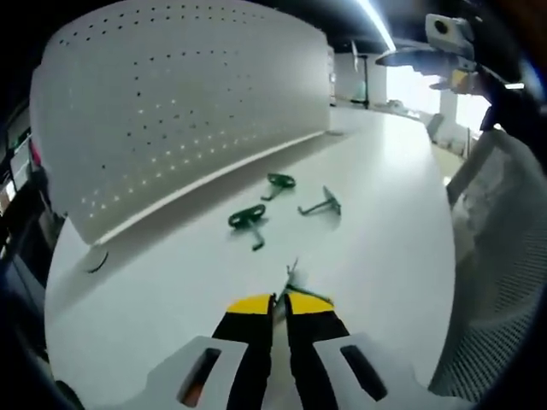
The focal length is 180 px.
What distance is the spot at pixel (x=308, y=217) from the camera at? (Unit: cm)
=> 20.5 centimetres or so.
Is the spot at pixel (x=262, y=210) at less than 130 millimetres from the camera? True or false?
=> False.
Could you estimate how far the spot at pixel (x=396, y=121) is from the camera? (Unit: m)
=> Estimated at 0.973 metres.
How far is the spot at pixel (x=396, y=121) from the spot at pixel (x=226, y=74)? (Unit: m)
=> Approximately 1.250 metres.
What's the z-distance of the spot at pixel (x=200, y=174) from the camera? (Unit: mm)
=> Its depth is about 290 millimetres.
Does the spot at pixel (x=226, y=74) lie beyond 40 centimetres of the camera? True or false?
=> False.
